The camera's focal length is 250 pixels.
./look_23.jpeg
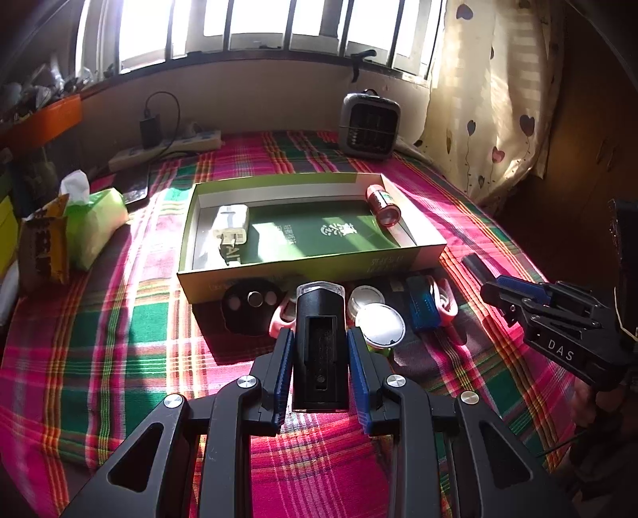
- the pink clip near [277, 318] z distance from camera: 15.8 centimetres
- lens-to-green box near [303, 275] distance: 18.8 centimetres
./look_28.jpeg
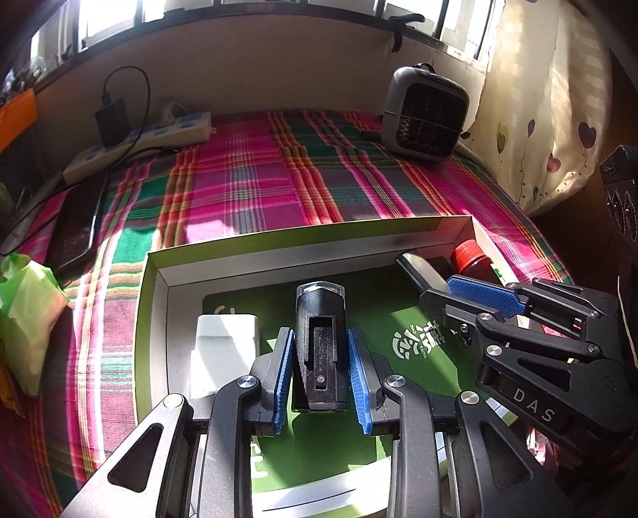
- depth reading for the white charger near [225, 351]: 10.5 centimetres
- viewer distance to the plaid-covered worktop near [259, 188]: 21.6 centimetres
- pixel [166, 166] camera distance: 22.8 centimetres
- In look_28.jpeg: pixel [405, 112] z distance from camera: 25.0 centimetres
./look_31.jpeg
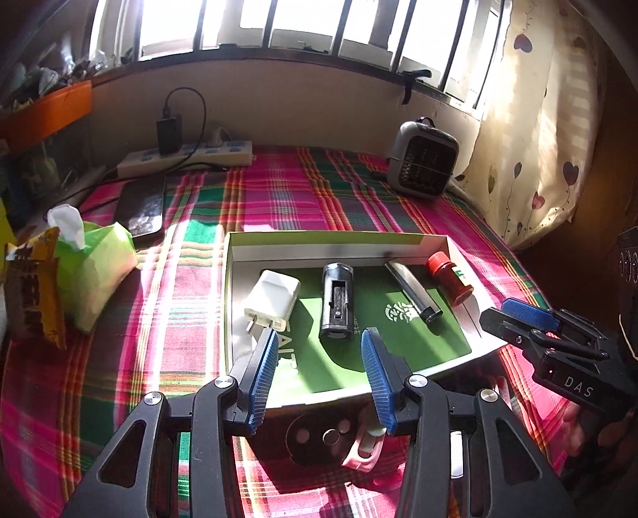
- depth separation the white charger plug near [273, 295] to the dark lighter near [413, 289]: 4.4 centimetres
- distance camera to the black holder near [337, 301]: 18.6 centimetres
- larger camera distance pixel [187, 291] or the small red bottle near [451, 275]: the small red bottle near [451, 275]
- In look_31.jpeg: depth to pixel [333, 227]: 29.1 centimetres
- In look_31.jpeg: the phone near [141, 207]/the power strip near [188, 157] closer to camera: the phone
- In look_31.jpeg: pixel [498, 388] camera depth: 15.4 centimetres
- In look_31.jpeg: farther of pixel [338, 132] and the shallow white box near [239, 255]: pixel [338, 132]
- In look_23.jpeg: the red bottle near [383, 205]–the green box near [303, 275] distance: 13.4 centimetres
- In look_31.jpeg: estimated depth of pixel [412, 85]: 40.0 centimetres
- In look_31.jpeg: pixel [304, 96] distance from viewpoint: 40.2 centimetres
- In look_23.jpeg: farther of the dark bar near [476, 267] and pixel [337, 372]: the dark bar near [476, 267]
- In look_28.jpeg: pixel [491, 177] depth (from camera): 36.5 centimetres
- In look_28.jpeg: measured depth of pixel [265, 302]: 14.5 centimetres
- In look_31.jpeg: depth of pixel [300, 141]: 47.6 centimetres
